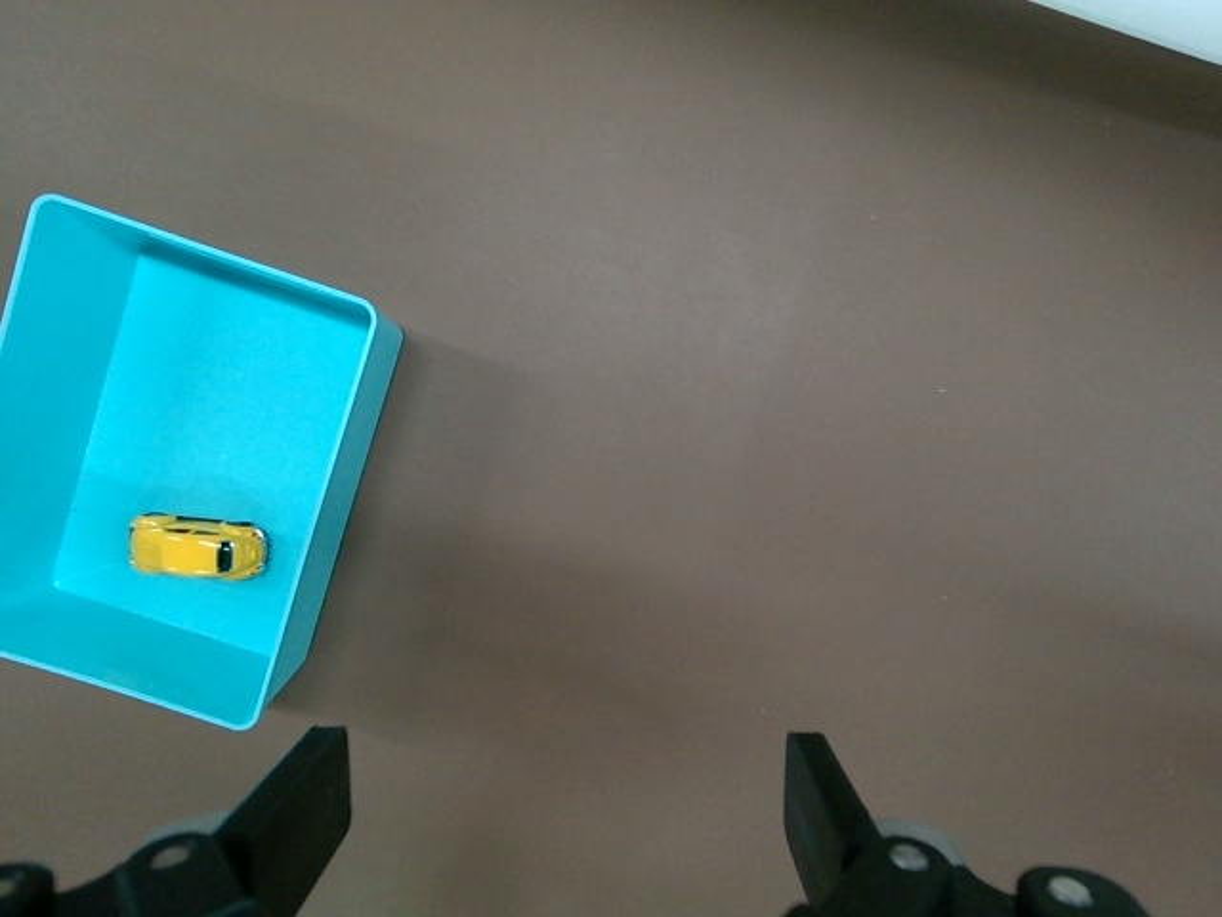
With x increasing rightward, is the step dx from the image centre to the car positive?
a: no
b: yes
a: no
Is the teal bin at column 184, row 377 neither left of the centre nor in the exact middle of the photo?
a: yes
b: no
b: no
